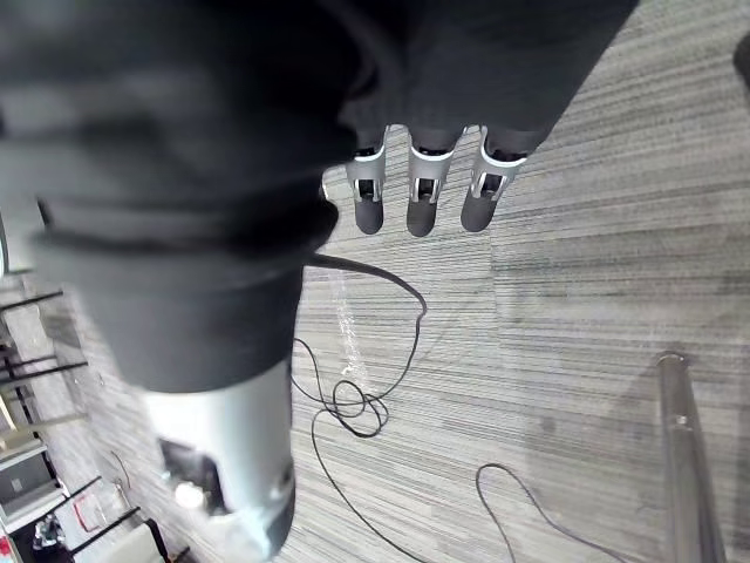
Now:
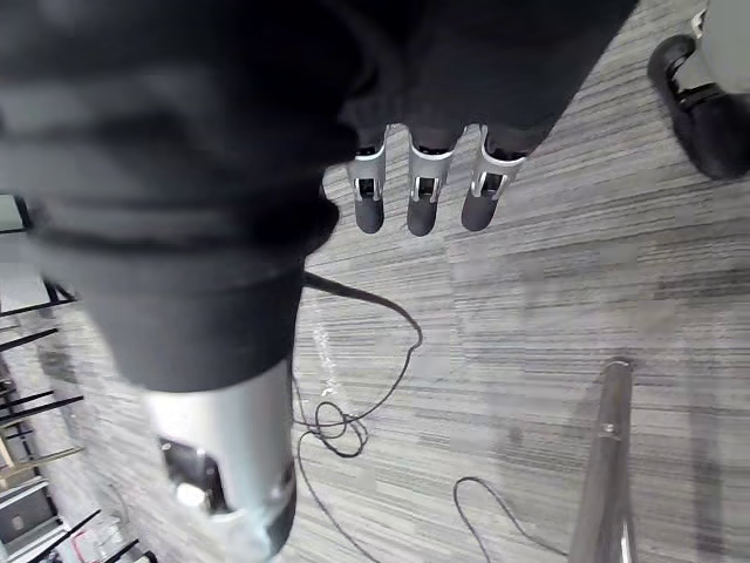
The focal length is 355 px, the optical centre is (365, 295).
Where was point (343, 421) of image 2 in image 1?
[363, 401]
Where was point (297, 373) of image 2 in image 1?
[315, 351]
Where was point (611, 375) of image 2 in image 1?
[667, 369]
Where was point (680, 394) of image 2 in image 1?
[732, 392]
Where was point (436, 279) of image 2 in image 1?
[477, 261]
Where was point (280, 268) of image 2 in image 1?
on the gripper
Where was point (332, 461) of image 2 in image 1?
[347, 440]
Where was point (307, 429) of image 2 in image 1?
[324, 407]
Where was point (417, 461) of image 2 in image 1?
[439, 445]
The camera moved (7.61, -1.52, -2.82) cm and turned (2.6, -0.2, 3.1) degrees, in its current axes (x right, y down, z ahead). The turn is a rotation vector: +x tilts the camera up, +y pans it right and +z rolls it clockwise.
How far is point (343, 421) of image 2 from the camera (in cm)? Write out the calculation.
Match in image 1: (363, 401)
Lens distortion: small
With the camera's turn undone = (363, 401) rotated by (-2.6, 0.2, -3.1) degrees = (370, 419)
Parallax in x = 370 - 343 = 27 px
Pixels from centre = 370 - 365 = 5 px
Depth = (focal length * move right - pixels from centre * move ahead) / parallax = (355 * 7.61 - 5 * (-2.82)) / 27 = (2701.55 - (-14.1)) / 27 = 2715.65 / 27 = 100.6 cm
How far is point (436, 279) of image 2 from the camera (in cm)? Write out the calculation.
Match in image 1: (477, 261)
Lens distortion: small
With the camera's turn undone = (477, 261) rotated by (-2.6, 0.2, -3.1) degrees = (476, 271)
Parallax in x = 476 - 436 = 40 px
Pixels from centre = 476 - 365 = 111 px
Depth = (focal length * move right - pixels from centre * move ahead) / parallax = (355 * 7.61 - 111 * (-2.82)) / 40 = (2701.55 - (-313.02)) / 40 = 3014.57 / 40 = 75.4 cm
